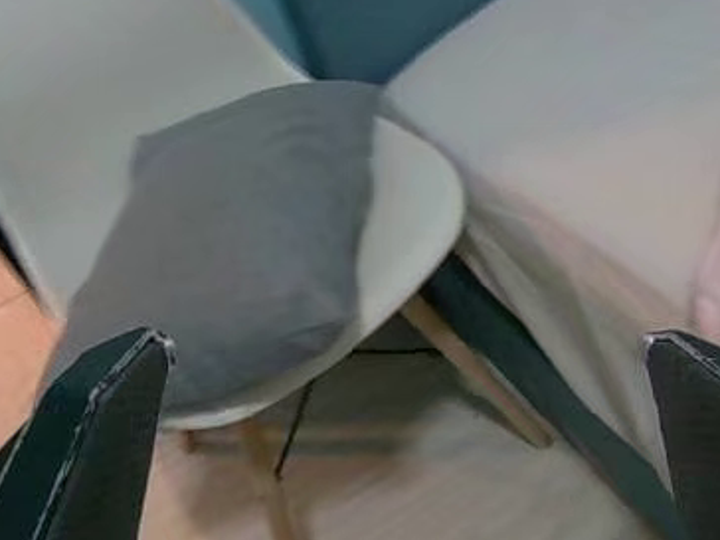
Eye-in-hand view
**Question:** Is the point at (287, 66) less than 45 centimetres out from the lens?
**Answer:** No

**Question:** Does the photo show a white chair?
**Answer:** Yes

